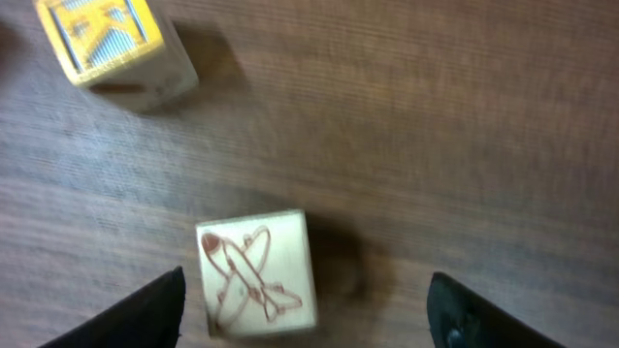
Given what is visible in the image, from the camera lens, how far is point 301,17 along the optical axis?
0.404ft

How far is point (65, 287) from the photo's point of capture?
0.11 m

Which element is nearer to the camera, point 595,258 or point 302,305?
point 302,305

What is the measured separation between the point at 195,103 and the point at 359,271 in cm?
8.8

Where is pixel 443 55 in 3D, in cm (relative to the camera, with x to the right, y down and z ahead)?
(5.2, -4.6, 12.2)

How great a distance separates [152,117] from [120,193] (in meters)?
0.03

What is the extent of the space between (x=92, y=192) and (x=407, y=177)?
118mm

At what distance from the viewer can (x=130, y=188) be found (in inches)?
4.57

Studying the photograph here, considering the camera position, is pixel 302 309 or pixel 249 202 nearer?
pixel 302 309

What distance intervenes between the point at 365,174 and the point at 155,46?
80 mm

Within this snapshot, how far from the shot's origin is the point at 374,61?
122 millimetres

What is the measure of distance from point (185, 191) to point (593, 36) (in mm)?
169

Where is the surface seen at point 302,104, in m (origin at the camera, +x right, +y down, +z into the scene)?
(-0.003, -0.027, 0.120)

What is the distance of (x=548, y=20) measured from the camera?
12.4 centimetres

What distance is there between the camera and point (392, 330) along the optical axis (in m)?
0.11

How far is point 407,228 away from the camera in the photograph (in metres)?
0.12

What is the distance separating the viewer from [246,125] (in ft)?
0.39

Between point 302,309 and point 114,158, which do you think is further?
point 114,158

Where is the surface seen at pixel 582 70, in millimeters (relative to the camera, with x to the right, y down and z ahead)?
(106, -40, 122)

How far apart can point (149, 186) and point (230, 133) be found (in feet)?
0.12

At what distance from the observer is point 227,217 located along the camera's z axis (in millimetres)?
115
